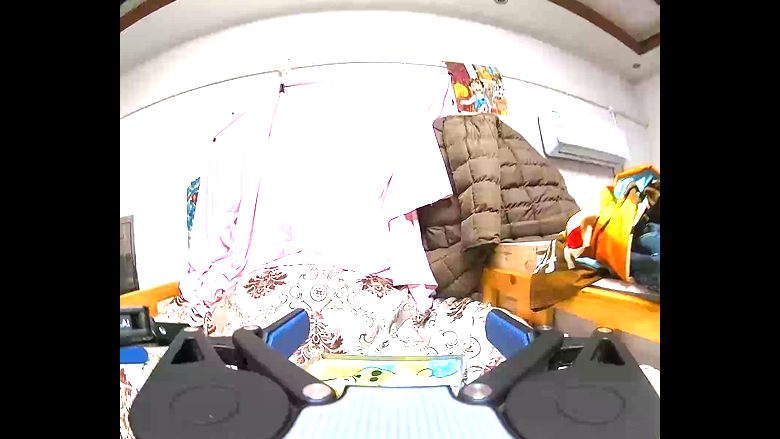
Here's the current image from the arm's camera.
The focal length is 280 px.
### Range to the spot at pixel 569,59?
approx. 1.63 m

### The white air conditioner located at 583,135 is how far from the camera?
approx. 1.34 m

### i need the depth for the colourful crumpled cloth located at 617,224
approx. 0.34 m

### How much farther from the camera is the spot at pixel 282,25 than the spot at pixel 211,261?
approx. 0.24 m

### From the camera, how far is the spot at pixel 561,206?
approx. 0.79 m

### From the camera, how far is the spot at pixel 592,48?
approx. 1.56 m

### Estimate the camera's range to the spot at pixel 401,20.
approx. 1.43 m

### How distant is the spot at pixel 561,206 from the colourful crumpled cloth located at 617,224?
approx. 0.49 m

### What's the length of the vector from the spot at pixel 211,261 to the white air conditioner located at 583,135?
approx. 2.17 m

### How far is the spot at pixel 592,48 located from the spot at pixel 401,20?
approx. 1.72 m

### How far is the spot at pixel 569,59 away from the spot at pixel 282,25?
approx. 2.16 m

